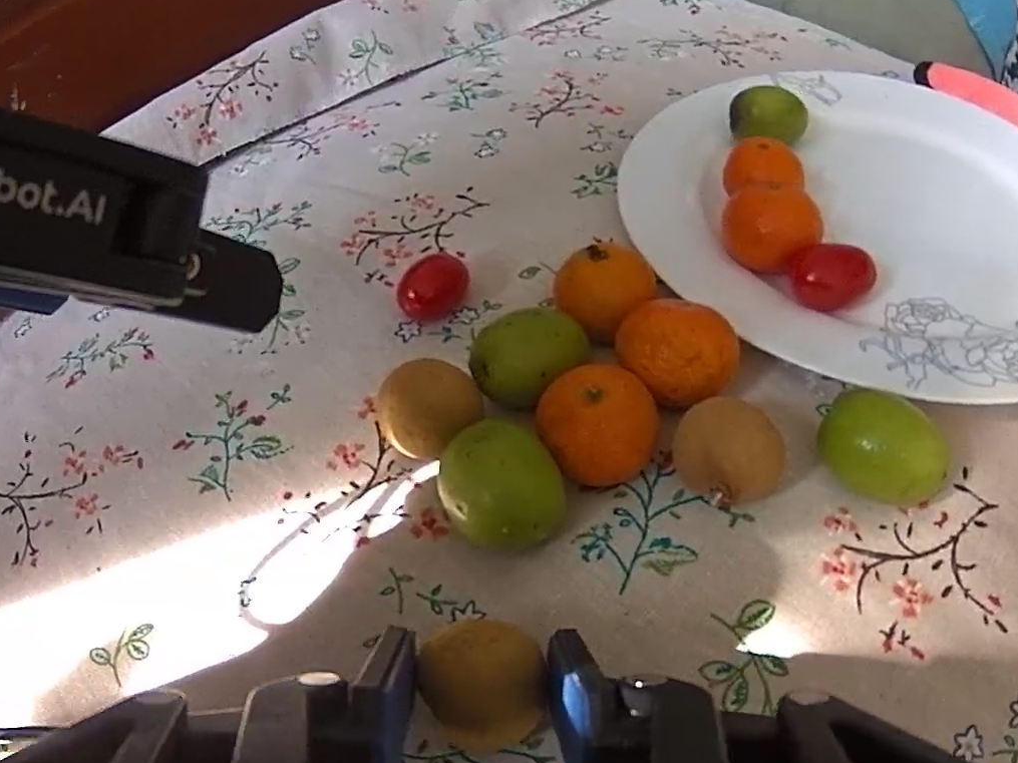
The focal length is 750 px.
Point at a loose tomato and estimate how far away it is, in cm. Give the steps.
Pixel: (430, 287)
Edges: (401, 312), (464, 264)
Size in pixels = √((464 − 401)² + (312 − 264)²) = 79 px
Real size ≈ 2.6 cm
Depth = focal length × real size ÷ size in pixels = 750 × 2.6 ÷ 79 = 24.7 cm
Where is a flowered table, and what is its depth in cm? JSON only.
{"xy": [990, 601], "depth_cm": 15.9}
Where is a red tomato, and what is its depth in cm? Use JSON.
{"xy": [831, 277], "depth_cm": 20.4}
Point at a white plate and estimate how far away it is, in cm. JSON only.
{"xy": [990, 220], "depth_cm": 22.8}
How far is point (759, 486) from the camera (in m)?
0.17
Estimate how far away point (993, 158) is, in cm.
24.2
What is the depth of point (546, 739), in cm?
16.2
